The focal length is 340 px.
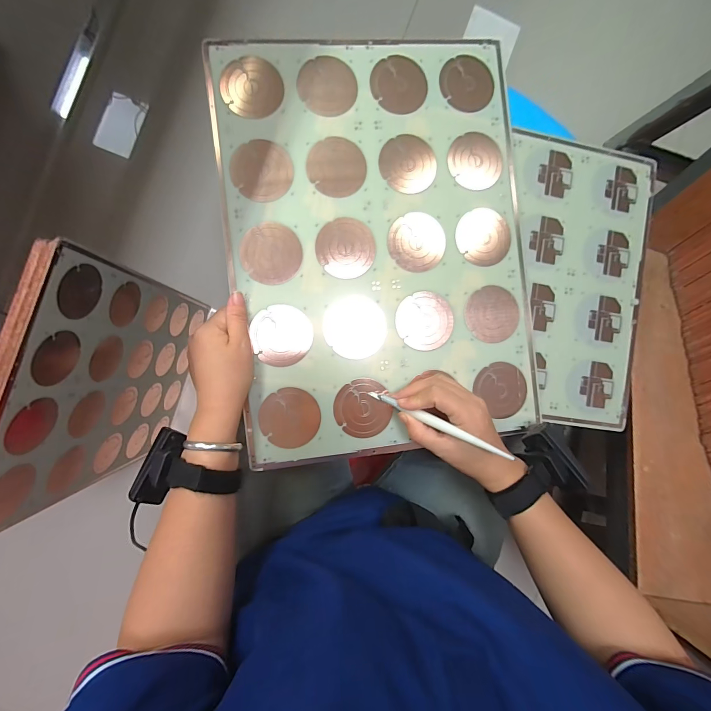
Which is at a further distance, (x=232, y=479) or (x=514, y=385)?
(x=514, y=385)

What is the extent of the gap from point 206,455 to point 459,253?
336 millimetres

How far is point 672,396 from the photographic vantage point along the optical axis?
564mm

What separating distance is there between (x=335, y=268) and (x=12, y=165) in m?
0.933

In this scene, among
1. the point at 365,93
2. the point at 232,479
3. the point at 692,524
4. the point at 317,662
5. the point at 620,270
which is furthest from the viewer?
the point at 692,524

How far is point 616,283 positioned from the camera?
41.2 centimetres

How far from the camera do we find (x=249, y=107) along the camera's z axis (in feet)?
1.183

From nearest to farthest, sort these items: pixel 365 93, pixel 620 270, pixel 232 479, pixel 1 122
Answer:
pixel 232 479 < pixel 365 93 < pixel 620 270 < pixel 1 122

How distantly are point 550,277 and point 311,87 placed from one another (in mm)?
339

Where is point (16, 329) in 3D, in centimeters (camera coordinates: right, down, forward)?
(-32.8, -2.5, 33.3)

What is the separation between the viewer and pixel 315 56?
369 mm

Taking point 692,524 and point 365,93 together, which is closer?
point 365,93

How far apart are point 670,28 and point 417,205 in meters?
1.786

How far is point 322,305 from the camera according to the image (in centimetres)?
37.0

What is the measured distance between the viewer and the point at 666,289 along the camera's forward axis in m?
0.601

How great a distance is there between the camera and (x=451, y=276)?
0.388 m

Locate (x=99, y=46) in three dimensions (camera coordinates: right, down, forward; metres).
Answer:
(-0.471, -0.567, 0.632)

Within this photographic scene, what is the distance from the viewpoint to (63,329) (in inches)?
15.04

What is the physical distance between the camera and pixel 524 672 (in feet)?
0.667

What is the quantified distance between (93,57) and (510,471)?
96.4cm

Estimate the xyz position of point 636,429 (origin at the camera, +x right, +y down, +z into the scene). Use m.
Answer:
(0.430, 0.113, 0.527)

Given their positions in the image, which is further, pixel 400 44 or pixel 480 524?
pixel 480 524

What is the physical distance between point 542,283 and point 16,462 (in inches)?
24.50
